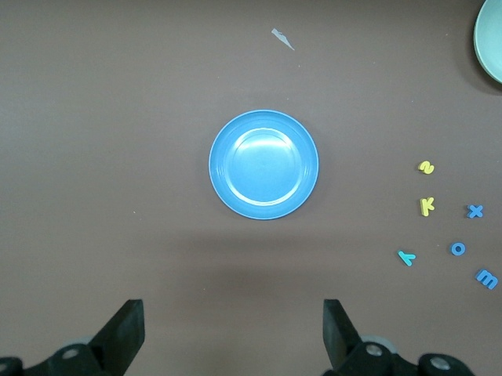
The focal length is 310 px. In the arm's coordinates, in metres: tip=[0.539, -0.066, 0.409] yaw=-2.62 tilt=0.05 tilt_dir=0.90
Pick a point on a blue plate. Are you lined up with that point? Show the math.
Blue plate: at (263, 160)
Where the gripper would land: (258, 201)
Error right in the picture ≈ 0.012 m
Error up in the picture ≈ 0.077 m
Picture right, in the arm's axes = (cos(yaw), sin(yaw)) = (cos(-2.62), sin(-2.62)) = (-0.867, -0.498)
Picture up, in the arm's axes = (-sin(yaw), cos(yaw)) = (0.498, -0.867)
Move = error right · picture right + error up · picture up = 0.012 · (-0.867, -0.498) + 0.077 · (0.498, -0.867) = (0.028, -0.073) m
Goal = tip + move = (0.539, -0.066) + (0.028, -0.073) = (0.567, -0.139) m
Distance to move = √(0.028² + (-0.073)²) = 0.078 m
Lined up (within 0.02 m)? 0.078 ≥ 0.02, so no
